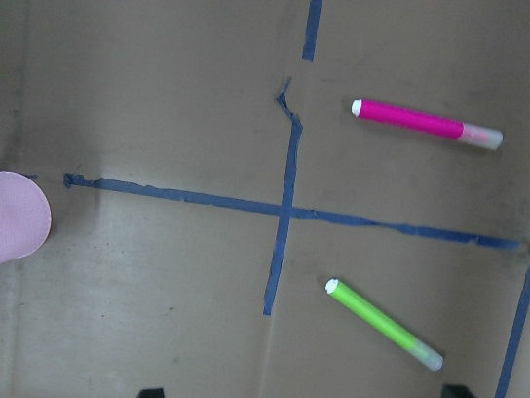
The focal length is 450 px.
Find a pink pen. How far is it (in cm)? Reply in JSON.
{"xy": [465, 132], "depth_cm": 39.6}
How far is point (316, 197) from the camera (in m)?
0.419
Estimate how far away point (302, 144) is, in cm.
41.3
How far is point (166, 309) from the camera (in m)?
0.437
